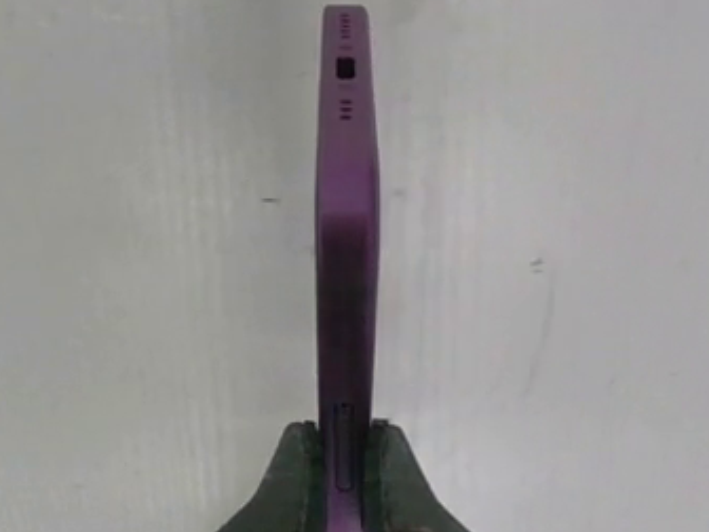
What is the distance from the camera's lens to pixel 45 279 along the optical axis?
0.909 ft

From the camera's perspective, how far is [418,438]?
31.3cm

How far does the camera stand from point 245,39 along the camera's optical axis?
9.74 inches

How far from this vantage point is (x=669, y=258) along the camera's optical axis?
28.5 centimetres

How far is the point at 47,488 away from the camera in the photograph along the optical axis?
0.315m

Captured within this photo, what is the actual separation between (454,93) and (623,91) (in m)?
0.048

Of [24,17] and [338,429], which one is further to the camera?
[24,17]

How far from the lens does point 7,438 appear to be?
304mm

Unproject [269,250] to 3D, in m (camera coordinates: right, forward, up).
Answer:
(-0.026, 0.276, 0.004)

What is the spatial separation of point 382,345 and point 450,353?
0.022m

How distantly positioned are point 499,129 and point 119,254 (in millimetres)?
118

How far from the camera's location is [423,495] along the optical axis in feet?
0.348

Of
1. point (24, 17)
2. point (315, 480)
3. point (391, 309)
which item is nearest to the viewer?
point (315, 480)

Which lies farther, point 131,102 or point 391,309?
point 391,309

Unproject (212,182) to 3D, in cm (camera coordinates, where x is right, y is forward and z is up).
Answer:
(-4.1, 26.5, 2.4)

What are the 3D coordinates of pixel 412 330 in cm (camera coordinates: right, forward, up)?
(1.9, 29.2, -2.1)

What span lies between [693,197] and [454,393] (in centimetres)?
9.8

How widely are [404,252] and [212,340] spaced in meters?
0.068

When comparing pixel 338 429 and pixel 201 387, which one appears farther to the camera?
pixel 201 387

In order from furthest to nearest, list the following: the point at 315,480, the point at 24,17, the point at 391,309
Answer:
the point at 391,309
the point at 24,17
the point at 315,480

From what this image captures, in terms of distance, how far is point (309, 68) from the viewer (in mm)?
251

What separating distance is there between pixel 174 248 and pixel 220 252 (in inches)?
0.55

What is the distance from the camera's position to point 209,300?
0.284m
